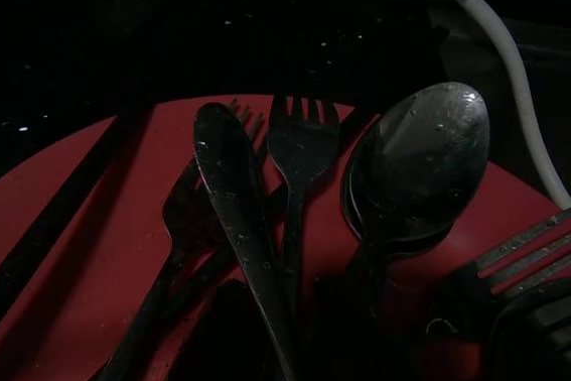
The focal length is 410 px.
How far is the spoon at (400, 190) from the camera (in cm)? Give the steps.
True size ≈ 6.0 cm
Edges: (352, 260), (472, 88)
Size in pixels = √((472 - 352)² + (260 - 88)²) = 210 px
Depth = focal length · true size / size in pixels = 410 · 6.0 / 210 = 11.7 cm
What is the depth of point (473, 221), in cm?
12.7
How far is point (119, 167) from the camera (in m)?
0.144
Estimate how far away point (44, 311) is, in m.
0.113
